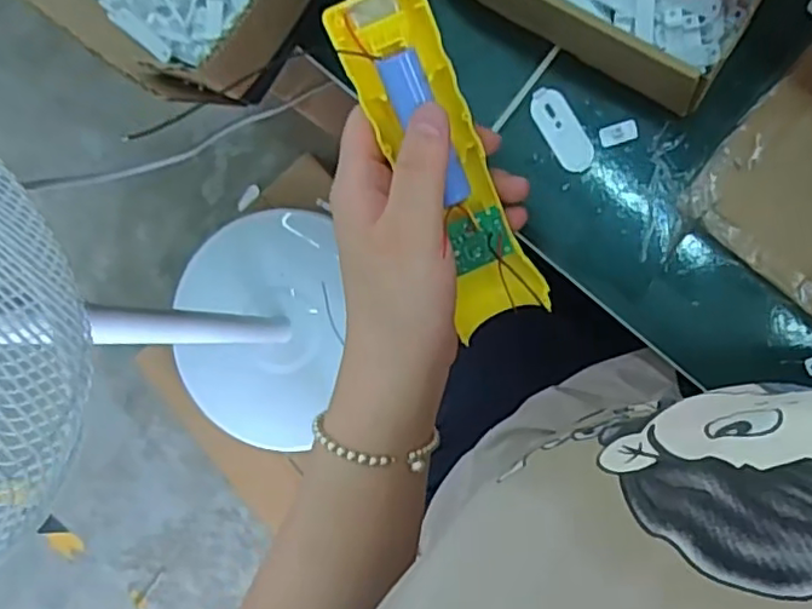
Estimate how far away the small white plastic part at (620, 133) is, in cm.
39.3
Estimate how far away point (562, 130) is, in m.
0.394
